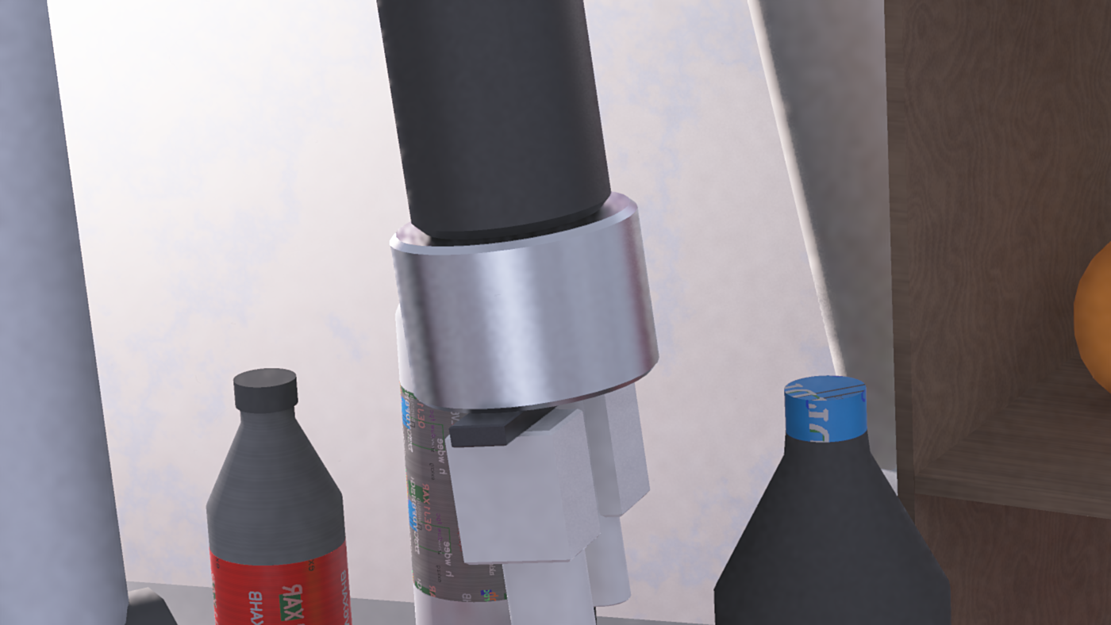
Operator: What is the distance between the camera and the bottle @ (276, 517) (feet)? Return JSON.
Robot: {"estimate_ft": 5.8}
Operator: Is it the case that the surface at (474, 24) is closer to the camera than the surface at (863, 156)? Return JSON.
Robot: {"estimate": true}
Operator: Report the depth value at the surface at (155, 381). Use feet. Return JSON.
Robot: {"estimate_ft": 7.9}
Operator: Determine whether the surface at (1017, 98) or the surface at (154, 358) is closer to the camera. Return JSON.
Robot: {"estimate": "surface at (1017, 98)"}
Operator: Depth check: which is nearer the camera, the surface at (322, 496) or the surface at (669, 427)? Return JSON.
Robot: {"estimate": "surface at (322, 496)"}
